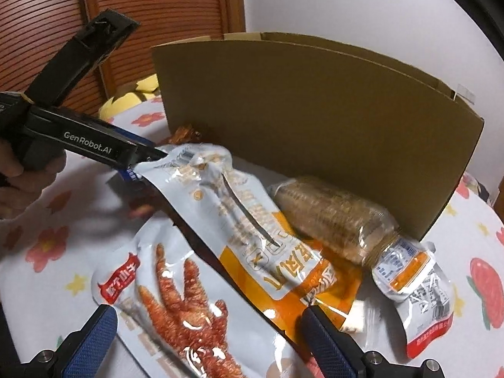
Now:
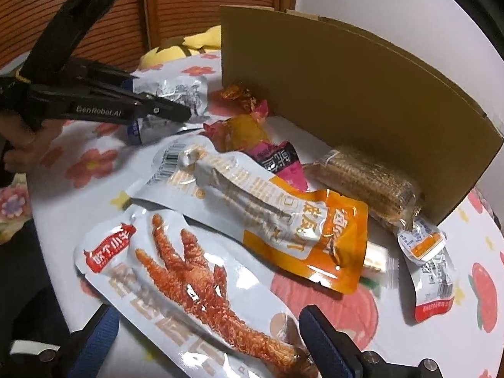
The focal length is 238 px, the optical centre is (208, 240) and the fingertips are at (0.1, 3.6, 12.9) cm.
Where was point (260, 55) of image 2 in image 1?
[199, 92]
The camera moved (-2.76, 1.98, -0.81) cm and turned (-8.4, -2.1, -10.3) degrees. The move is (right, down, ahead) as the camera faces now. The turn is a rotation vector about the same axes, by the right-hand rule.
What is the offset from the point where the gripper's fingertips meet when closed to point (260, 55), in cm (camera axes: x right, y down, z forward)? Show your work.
Match in image 1: (199, 92)
Lens distortion: too large to triangulate
Estimated depth ≈ 18.9 cm
Right of the camera ≈ 5.5 cm
Down from the camera ≈ -19.3 cm
Offset = (right, down, depth) - fingertips = (5.5, -19.3, 18.9) - (0.1, 3.6, 12.9) = (5.4, -22.9, 6.0) cm
If I closed now, would that point be between the fingertips? no
